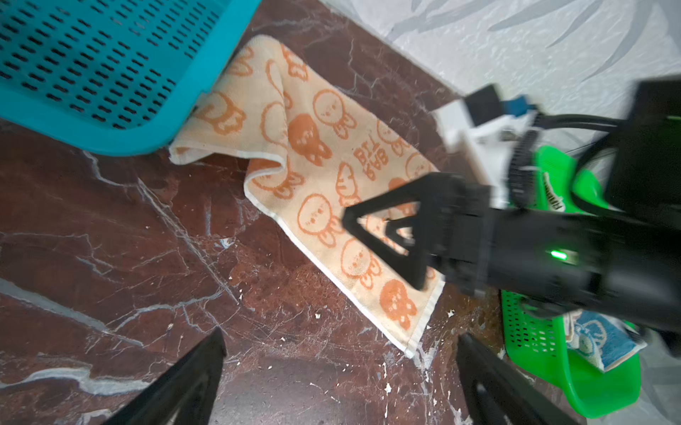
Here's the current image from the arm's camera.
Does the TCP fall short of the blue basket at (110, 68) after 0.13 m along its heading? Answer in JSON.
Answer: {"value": true}
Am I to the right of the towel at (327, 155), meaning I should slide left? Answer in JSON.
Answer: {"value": true}
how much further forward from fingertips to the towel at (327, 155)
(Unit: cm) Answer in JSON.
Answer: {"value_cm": 25.0}
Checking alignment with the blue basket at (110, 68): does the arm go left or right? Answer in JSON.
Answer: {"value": "left"}
